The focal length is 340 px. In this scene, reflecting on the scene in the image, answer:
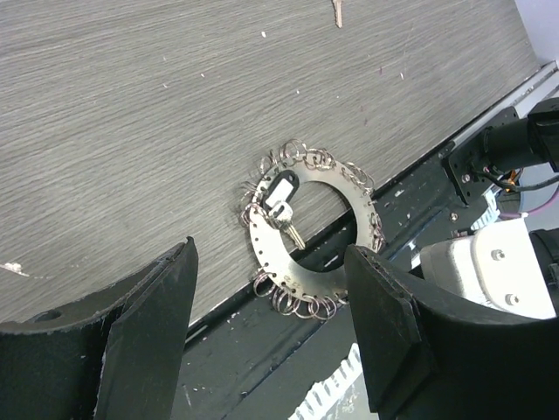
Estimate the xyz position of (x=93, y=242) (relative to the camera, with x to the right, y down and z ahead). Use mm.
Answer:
(-130, 22, 237)

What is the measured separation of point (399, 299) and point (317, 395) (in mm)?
256

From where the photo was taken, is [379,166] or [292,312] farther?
[379,166]

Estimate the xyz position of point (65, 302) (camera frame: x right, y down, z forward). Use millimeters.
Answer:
(-142, 60, 225)

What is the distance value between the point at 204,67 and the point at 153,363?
25.8 cm

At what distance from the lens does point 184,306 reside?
0.128 meters

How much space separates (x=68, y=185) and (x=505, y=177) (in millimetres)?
546

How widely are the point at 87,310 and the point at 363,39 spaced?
40.4 cm

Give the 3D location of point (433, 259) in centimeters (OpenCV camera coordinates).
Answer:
(7.2, 2.2, 16.1)

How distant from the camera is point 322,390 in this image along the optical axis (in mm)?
306

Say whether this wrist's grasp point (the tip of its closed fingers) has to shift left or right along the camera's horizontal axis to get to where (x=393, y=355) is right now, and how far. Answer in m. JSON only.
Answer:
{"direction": "right", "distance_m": 0.034}

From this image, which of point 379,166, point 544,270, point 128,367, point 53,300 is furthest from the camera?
point 379,166

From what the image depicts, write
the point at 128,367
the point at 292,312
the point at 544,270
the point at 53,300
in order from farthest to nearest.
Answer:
the point at 292,312 > the point at 53,300 > the point at 544,270 > the point at 128,367

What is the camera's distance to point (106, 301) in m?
0.084

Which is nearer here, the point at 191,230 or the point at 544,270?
the point at 544,270

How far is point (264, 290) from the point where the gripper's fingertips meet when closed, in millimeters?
153

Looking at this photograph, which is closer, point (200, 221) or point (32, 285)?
point (32, 285)

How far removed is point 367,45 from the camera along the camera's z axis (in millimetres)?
389

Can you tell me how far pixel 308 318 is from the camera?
0.310m

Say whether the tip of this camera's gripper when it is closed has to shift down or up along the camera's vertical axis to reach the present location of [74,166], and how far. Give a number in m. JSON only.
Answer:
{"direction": "up", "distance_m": 0.050}

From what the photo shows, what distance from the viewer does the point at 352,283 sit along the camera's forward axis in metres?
0.138

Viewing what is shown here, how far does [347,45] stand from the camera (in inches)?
14.72

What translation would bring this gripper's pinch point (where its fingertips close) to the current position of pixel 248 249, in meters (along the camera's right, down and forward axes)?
(-0.024, 0.014, 0.142)

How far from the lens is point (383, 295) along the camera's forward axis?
0.100 m

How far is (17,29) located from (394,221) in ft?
1.187

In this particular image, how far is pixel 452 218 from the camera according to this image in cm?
42.1
